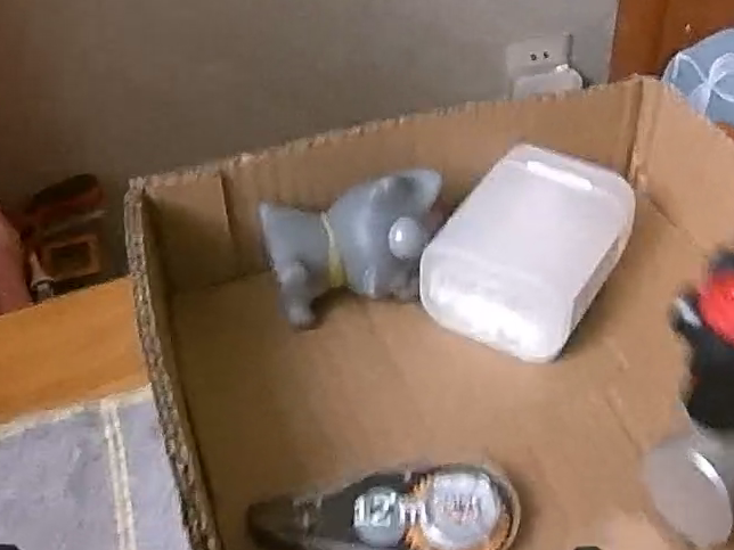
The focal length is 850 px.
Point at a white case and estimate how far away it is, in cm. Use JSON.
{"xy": [524, 255], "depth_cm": 31.1}
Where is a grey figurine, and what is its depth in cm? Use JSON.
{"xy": [366, 240], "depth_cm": 32.5}
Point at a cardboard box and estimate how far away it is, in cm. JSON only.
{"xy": [264, 409], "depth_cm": 32.3}
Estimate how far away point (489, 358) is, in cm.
33.2
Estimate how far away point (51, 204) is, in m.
0.895
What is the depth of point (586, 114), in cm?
36.7
